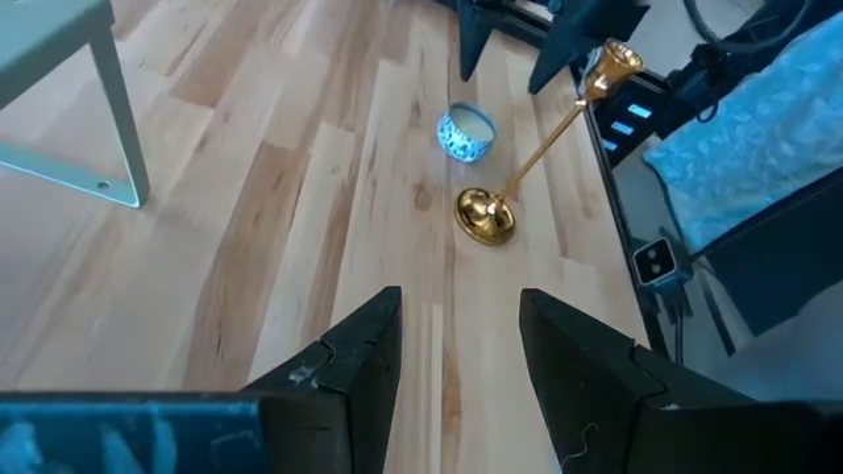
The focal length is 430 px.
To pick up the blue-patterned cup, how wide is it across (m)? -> 0.06
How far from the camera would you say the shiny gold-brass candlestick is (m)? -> 0.42
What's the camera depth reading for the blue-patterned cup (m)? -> 0.45
